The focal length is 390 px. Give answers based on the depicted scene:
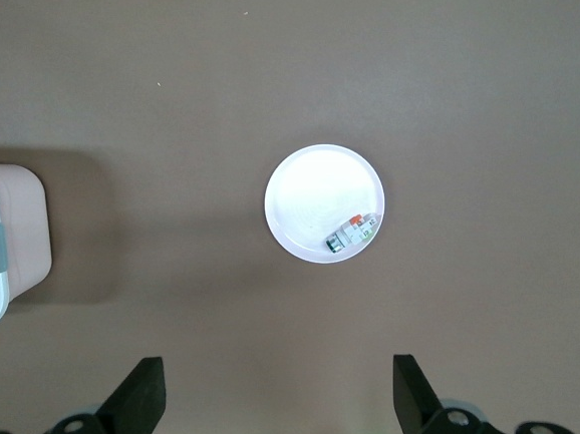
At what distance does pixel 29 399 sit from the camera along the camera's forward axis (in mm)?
705

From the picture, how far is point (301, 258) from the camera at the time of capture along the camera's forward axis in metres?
0.619

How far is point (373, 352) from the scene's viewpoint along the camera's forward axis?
25.72 inches

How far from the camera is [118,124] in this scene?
0.615m

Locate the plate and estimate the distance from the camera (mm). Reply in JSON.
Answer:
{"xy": [307, 196], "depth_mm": 610}

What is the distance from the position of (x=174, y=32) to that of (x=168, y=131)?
0.146 meters

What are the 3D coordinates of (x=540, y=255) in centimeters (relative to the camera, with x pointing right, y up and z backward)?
(40.6, -6.2, -60.9)

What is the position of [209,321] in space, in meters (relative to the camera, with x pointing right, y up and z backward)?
(-0.136, -0.177, -0.660)

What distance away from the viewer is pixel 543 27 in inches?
21.84

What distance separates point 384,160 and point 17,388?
2.474 feet

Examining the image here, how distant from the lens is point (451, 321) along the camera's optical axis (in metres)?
0.636

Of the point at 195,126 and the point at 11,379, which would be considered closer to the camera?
the point at 195,126

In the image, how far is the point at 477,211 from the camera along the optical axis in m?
0.604

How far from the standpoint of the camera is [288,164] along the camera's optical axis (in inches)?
23.59

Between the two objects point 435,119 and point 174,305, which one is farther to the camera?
point 174,305

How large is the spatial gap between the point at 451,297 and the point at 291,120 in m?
0.387

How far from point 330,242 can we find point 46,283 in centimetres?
48.5

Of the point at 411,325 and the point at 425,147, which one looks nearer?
the point at 425,147
